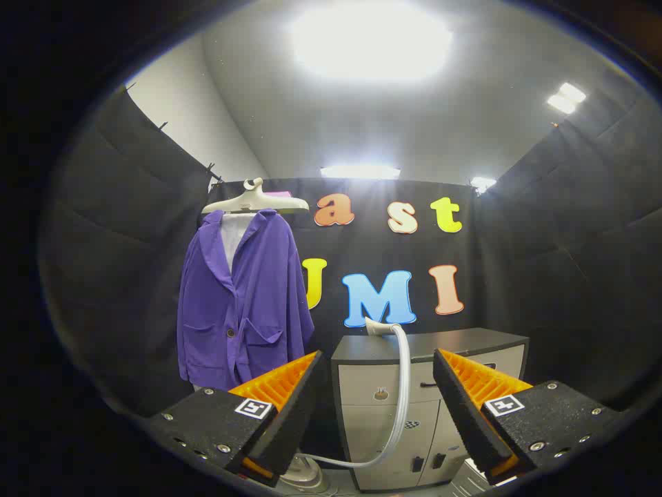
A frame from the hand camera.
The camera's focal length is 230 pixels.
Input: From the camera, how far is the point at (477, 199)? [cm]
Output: I'd say 115.7 centimeters.
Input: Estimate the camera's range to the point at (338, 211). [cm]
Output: 131.4 centimeters, roughly.
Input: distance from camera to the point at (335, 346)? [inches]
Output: 39.2 inches from the camera.
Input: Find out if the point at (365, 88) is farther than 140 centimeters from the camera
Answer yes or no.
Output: Yes.
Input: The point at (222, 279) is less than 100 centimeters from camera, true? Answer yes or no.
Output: Yes.
